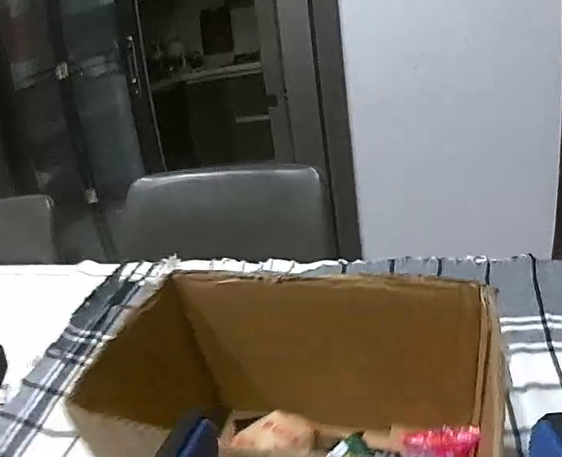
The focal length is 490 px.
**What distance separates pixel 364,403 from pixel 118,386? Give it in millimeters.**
It's about 187 mm.

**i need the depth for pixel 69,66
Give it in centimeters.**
Maybe 166.7 cm.

